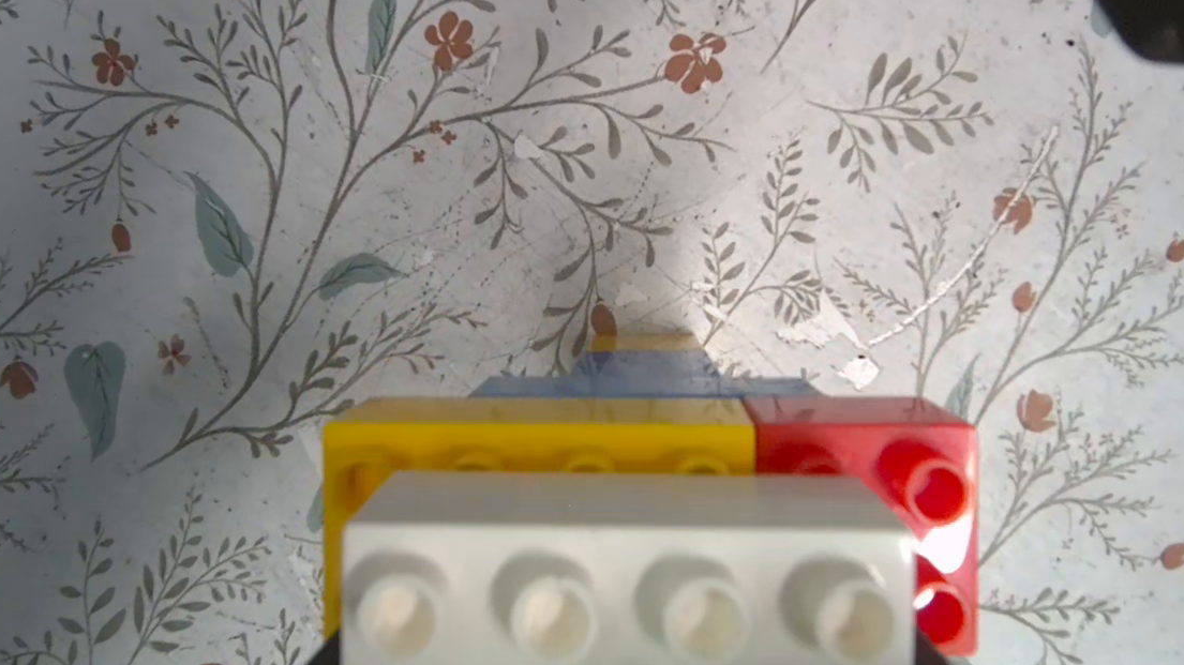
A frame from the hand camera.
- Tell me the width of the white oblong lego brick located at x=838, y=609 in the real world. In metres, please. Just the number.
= 0.013
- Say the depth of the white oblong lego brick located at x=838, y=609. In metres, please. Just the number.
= 0.078
